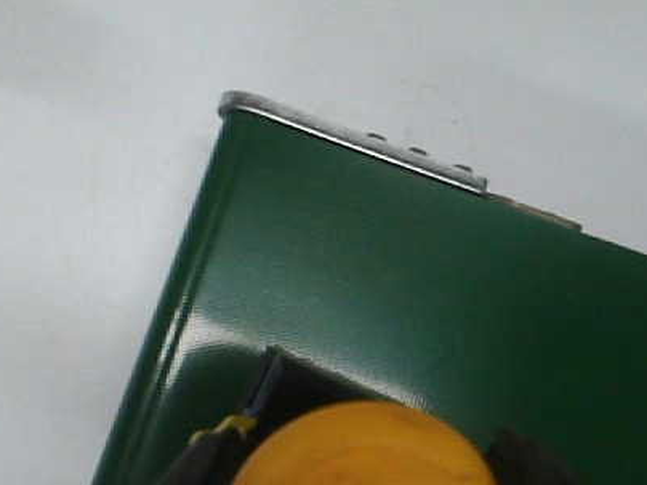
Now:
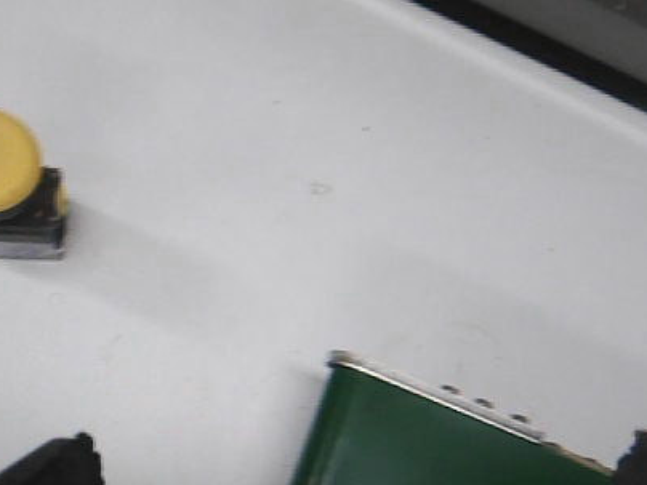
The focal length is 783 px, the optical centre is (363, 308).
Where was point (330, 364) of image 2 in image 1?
[225, 110]
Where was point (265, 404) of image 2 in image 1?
[174, 185]
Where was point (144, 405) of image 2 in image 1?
[29, 191]
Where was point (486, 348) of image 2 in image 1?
[438, 110]
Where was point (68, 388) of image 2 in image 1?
out of view
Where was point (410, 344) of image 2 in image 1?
[346, 109]
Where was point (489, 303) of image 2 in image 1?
[441, 56]
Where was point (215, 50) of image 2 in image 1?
out of view
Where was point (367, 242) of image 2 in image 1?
out of view
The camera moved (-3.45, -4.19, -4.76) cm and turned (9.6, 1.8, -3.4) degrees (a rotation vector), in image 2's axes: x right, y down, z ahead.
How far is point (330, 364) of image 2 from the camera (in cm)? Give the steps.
Match in image 1: (225, 110)
Lens distortion: small
Without the rotation = (225, 110) rotated by (-9.6, -1.8, 3.4) degrees = (212, 236)
Shift in y = 236 - 364 = -128 px
Pixels from centre = 236 - 308 = -72 px
Depth = (focal length * move down - pixels from centre * move ahead) / shift = (783 * (-4.19) - (-72) * (-4.76)) / (-128) = (-3280.77 - 342.72) / (-128) = -3623.49 / (-128) = 28.3 cm
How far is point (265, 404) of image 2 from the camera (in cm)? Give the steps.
Match in image 1: (174, 185)
Lens distortion: small
Without the rotation = (174, 185) rotated by (-9.6, -1.8, 3.4) degrees = (154, 305)
Shift in x = 154 - 265 = -111 px
Pixels from centre = 154 - 363 = -209 px
Depth = (focal length * move right - pixels from centre * move ahead) / shift = (783 * (-3.45) - (-209) * (-4.76)) / (-111) = (-2701.35 - 994.84) / (-111) = -3696.19 / (-111) = 33.3 cm
